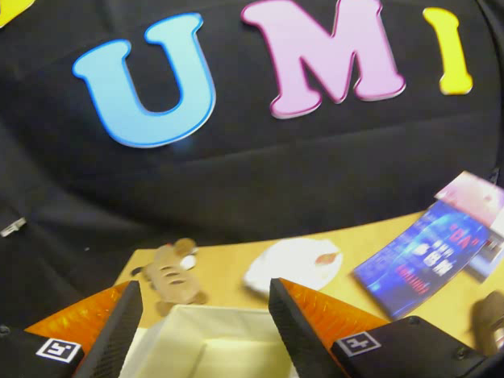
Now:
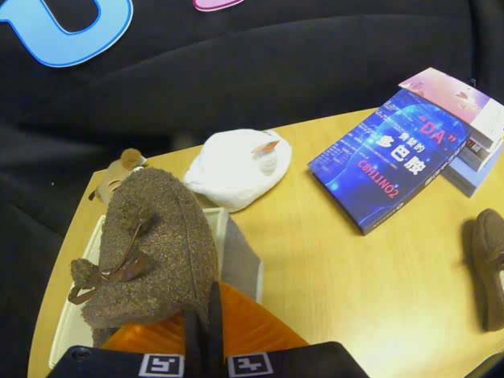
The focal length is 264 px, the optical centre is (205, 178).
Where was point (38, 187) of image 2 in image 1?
[71, 249]
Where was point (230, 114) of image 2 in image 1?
[284, 216]
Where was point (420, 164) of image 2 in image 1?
[448, 266]
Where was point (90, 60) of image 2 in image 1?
[163, 146]
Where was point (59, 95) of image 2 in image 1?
[121, 170]
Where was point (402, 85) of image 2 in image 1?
[439, 195]
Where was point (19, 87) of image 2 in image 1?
[80, 151]
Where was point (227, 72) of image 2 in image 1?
[288, 177]
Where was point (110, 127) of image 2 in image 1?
[162, 211]
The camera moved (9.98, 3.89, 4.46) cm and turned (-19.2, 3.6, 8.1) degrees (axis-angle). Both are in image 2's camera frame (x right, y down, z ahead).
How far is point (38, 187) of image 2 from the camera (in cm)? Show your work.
Match in image 1: (71, 249)
Lens distortion: too large to triangulate
Depth ≈ 83.5 cm
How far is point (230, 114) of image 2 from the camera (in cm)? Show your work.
Match in image 1: (284, 216)
Lens distortion: too large to triangulate
Depth ≈ 65.3 cm
